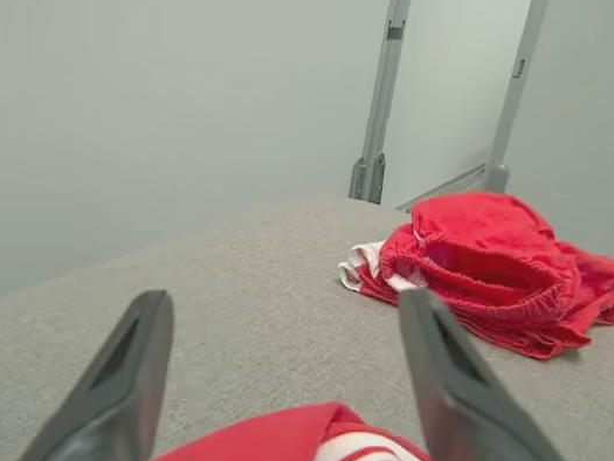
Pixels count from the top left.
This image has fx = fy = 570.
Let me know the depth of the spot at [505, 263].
Approx. 0.360 meters
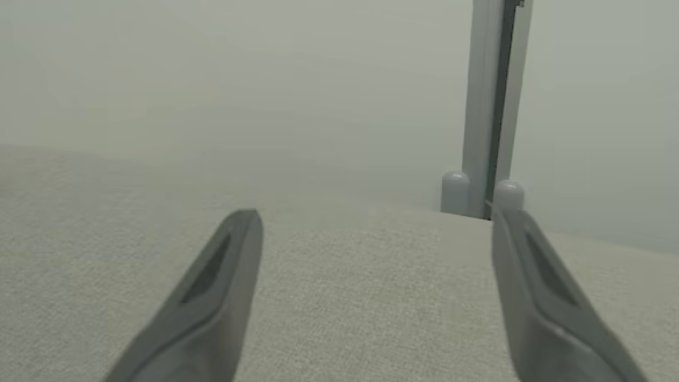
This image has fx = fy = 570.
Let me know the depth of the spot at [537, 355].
Approx. 0.080 meters
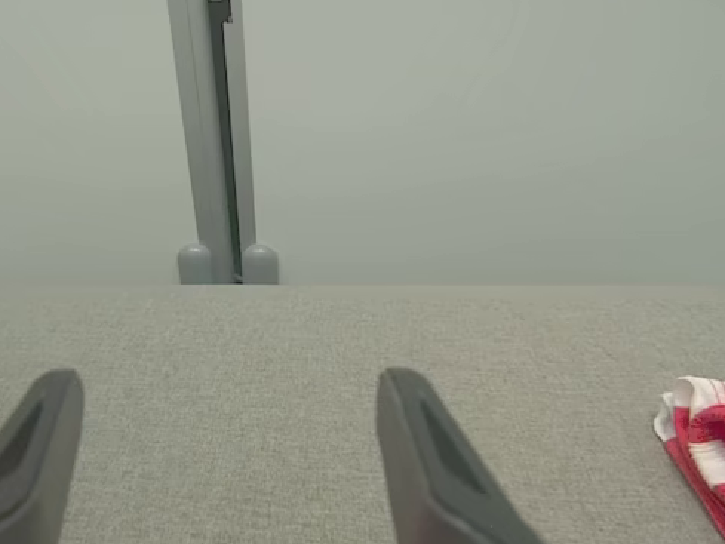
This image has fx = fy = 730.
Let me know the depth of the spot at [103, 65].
Approx. 0.704 meters
